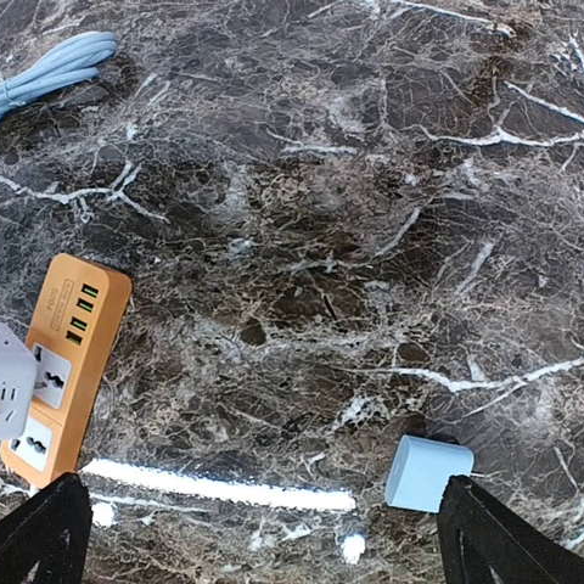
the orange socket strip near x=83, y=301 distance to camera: 9.4 inches
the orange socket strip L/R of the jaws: Left
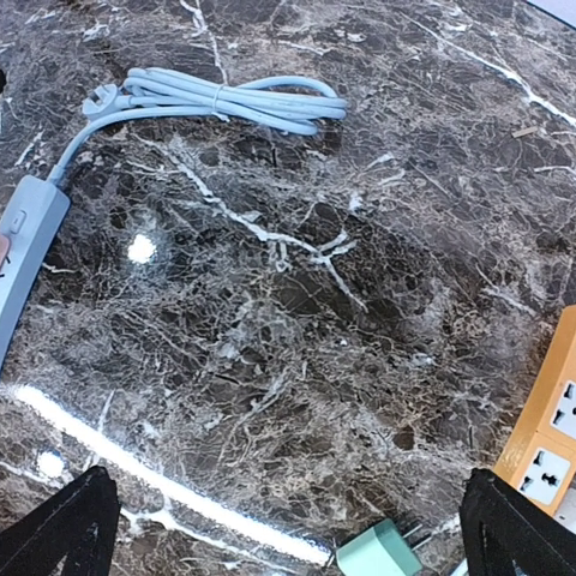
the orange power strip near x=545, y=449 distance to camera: 8.8 inches
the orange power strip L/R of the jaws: Right
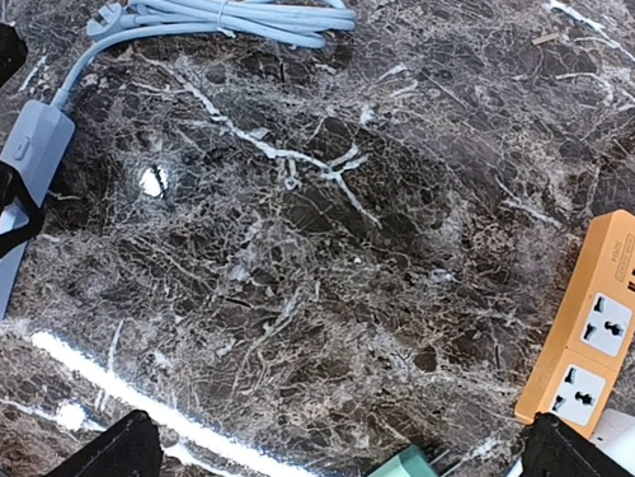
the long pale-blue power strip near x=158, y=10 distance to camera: 11.1 inches
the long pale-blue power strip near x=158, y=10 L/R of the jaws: Left
